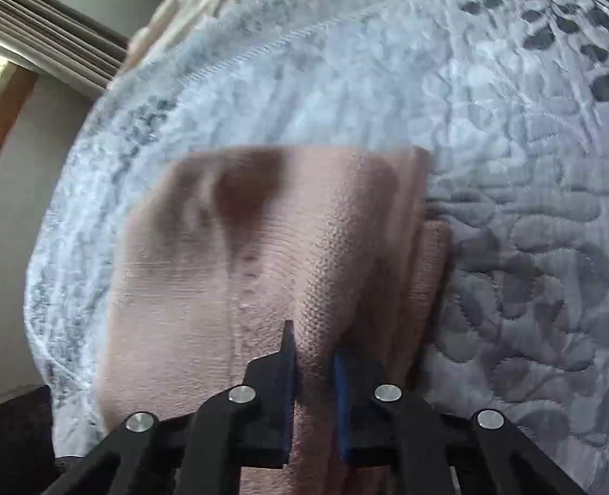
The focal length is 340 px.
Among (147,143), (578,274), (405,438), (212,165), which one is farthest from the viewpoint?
(147,143)

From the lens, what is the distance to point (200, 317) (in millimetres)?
156

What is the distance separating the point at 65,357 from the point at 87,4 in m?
1.521

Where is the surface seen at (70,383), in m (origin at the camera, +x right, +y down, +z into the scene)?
(-0.363, 0.210, 0.391)

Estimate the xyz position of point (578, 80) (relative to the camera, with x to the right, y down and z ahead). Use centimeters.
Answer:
(15.7, -9.6, 12.5)

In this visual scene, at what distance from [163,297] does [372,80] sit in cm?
21.8

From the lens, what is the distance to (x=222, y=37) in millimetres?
425

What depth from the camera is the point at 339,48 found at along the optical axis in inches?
11.26

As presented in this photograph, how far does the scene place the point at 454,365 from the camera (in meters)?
0.128

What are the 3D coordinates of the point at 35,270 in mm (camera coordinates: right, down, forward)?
(-668, 58, 626)

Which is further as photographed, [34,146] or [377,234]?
[34,146]

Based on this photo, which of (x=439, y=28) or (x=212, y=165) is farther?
(x=439, y=28)

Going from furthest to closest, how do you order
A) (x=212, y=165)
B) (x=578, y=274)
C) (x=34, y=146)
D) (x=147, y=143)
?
(x=34, y=146), (x=147, y=143), (x=212, y=165), (x=578, y=274)

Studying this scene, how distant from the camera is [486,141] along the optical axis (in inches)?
6.23

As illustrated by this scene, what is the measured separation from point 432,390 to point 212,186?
0.478 ft

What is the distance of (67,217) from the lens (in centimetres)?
60.0

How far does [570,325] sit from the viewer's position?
4.01 inches

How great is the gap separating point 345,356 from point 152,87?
61.2 centimetres

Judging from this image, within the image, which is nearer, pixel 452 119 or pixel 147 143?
pixel 452 119

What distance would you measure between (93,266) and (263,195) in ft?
1.287

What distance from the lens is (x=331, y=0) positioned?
0.333 metres

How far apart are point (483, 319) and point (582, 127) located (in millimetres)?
115

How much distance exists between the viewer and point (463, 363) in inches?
4.97
